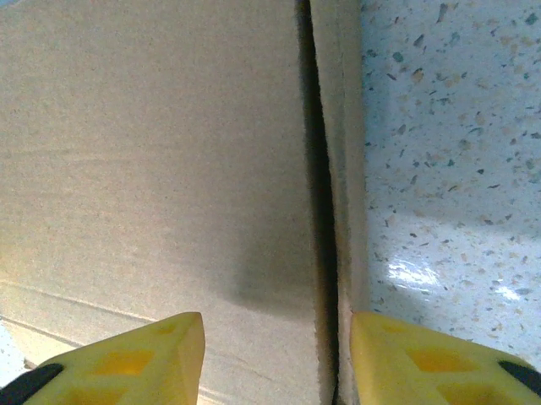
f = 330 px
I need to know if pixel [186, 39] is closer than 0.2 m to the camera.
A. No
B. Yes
B. Yes
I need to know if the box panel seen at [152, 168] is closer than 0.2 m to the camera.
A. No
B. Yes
B. Yes
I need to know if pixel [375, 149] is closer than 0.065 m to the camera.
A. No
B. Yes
A. No
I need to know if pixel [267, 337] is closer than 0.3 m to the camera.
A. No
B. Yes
B. Yes
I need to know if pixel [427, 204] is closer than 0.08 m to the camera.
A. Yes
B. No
B. No
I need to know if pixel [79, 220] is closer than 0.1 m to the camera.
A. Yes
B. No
B. No
